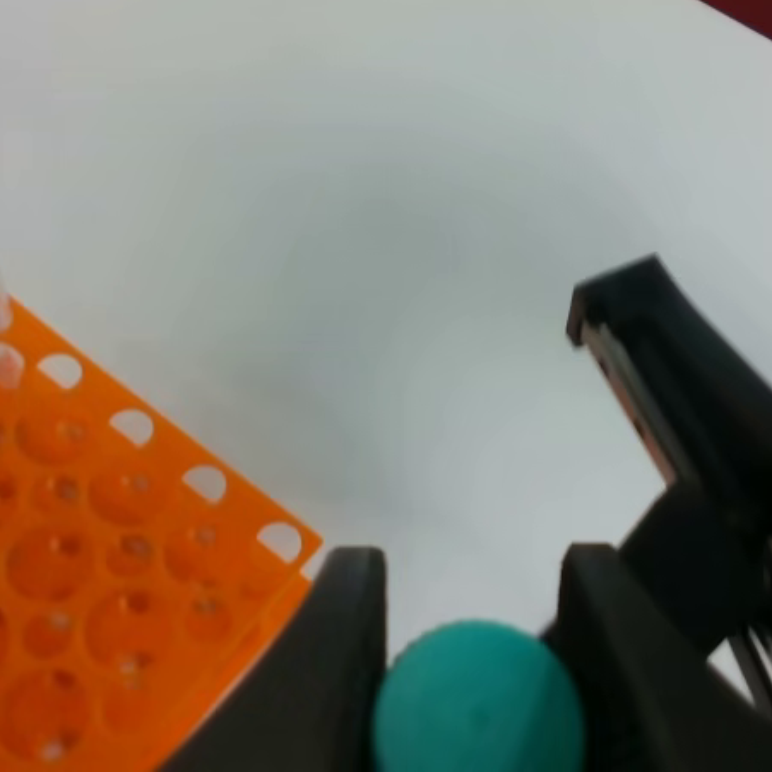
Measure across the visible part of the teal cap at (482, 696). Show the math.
Physical size ≈ 2.0 cm
Endpoints: (377, 696), (579, 696)
Size in the image = 579 − 377 = 202 px
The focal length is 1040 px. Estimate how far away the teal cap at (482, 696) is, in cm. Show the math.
Depth = focal length × physical size / size in the image = 1040 × 2.0 / 202 = 10.3 cm
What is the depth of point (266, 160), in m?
0.508
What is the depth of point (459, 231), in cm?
50.7
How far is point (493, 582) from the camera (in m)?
0.413
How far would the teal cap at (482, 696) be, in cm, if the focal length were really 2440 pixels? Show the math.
Depth = focal length × physical size / size in the image = 2440 × 2.0 / 202 = 24.2 cm
